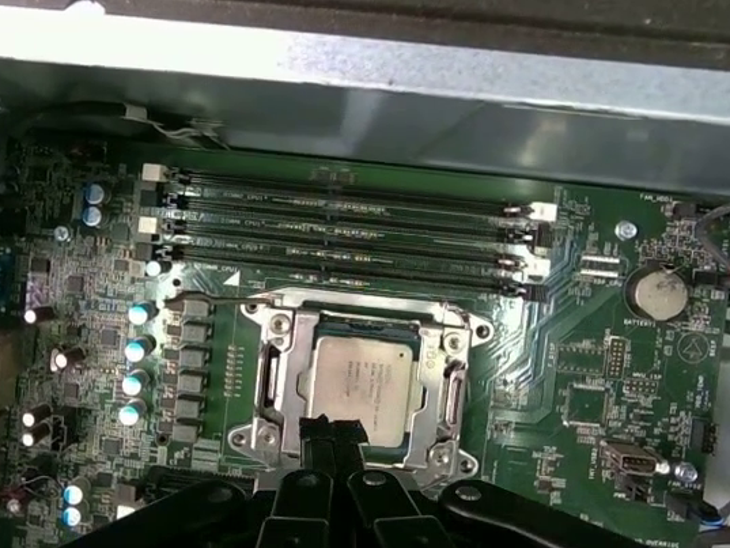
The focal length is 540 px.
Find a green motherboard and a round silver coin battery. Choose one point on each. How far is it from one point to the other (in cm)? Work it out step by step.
Green motherboard: pixel (570, 352), depth ≈ 21.6 cm
Round silver coin battery: pixel (654, 291), depth ≈ 20.8 cm
Gap across the image ≈ 3.9 cm
Depth gap = 21.6 − 20.8 = 0.8 cm
Distance = √(gap across the image² + depth gap²) = √(3.9² + 0.8²) = 4.0 cm
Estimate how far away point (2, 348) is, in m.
0.202
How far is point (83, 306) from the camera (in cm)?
22.5
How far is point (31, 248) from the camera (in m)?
0.226
